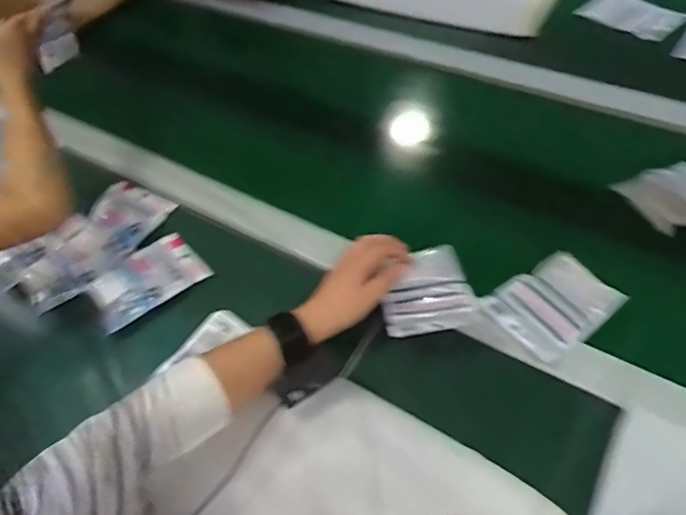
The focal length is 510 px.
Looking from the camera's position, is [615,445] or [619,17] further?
[619,17]

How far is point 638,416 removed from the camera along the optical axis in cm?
49.1

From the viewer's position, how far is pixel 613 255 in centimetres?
77.3

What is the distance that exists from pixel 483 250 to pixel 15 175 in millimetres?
725

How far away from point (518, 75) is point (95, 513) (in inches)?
35.03

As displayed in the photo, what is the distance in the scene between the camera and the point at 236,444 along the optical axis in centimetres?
48.1

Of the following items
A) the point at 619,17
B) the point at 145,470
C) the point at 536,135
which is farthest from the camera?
the point at 619,17

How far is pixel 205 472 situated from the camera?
1.535ft

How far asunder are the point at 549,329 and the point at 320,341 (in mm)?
250

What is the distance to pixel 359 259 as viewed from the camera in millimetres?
563

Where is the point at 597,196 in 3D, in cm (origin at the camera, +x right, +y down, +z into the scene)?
(38.6, -9.2, 77.5)

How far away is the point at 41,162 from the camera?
0.761 m

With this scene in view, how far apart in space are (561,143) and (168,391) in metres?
0.651

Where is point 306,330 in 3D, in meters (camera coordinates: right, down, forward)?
(-0.039, 0.076, 0.537)

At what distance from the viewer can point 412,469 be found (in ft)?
1.614

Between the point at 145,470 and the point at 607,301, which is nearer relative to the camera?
the point at 145,470

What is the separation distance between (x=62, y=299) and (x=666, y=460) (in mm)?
681

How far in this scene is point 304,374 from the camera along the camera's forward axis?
50.2 centimetres

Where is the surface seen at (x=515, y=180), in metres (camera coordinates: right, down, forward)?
(0.276, -0.123, 0.817)

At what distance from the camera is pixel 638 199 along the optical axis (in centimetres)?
66.1

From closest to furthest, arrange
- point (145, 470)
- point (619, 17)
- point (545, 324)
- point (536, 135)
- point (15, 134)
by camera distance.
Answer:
1. point (145, 470)
2. point (545, 324)
3. point (15, 134)
4. point (536, 135)
5. point (619, 17)

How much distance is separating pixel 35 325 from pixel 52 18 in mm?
433

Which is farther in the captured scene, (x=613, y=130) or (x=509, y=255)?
(x=509, y=255)
